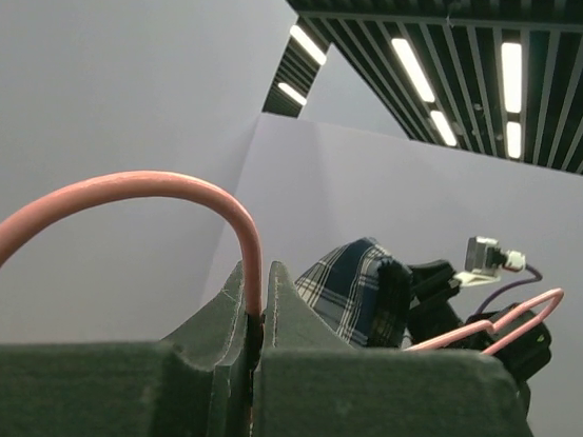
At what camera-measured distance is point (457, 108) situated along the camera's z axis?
4135 millimetres

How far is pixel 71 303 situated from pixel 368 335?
66.9cm

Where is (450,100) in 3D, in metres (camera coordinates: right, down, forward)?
(1.525, -1.132, 3.966)

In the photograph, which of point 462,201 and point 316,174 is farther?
point 316,174

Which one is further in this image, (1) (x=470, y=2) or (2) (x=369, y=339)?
(1) (x=470, y=2)

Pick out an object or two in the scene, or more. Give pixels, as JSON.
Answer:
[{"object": "pink hanger", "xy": [102, 182]}]

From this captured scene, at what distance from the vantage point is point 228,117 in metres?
1.04

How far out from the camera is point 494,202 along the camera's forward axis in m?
0.81

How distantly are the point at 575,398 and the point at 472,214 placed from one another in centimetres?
35.8

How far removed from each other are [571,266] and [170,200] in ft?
2.70

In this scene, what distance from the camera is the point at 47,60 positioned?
2.135 feet

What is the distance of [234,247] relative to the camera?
112.2 cm

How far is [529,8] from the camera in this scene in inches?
92.41

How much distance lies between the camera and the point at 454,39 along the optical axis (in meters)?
2.95

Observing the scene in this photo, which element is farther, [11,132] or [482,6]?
[482,6]

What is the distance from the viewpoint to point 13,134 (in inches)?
25.38

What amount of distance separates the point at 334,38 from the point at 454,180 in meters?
2.98

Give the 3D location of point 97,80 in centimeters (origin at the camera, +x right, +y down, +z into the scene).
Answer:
(-34.8, -24.8, 72.9)
